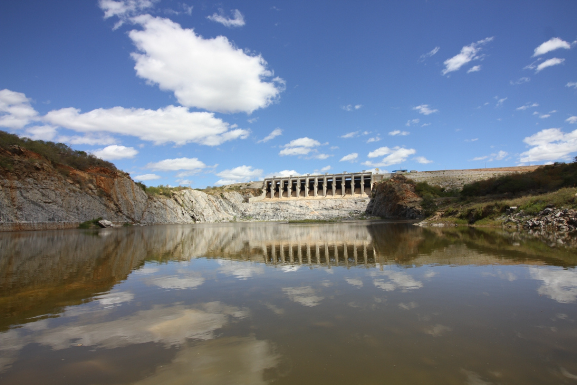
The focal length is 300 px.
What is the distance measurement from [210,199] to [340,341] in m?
61.8

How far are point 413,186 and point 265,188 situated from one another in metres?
38.1

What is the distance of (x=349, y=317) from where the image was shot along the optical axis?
4.75m

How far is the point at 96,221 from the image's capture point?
3741 cm

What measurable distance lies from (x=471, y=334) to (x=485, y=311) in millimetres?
1172

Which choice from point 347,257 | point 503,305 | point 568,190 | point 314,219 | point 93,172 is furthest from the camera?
point 314,219

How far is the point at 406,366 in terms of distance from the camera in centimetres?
327

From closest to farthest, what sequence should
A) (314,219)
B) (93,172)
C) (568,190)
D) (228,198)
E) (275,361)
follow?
(275,361) < (568,190) < (93,172) < (314,219) < (228,198)

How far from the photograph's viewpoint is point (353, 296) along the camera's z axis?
596 cm

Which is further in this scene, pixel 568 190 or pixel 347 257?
pixel 568 190

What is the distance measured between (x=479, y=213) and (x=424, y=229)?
6007mm

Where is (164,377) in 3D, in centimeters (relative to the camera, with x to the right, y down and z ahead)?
(-132, 197, 320)

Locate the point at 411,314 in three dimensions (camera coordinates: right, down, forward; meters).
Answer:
(1.96, 1.96, 4.80)

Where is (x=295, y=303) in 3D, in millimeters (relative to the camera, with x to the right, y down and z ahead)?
(140, 2082, 5645)

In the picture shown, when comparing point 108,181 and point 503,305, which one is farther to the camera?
point 108,181

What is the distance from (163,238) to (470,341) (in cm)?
2148

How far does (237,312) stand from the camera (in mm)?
5254

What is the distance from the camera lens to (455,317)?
471 centimetres

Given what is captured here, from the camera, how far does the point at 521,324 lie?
14.2 ft

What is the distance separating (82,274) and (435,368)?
948 centimetres

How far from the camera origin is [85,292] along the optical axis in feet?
22.6

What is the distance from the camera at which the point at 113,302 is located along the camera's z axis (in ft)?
20.1

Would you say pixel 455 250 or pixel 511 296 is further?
pixel 455 250
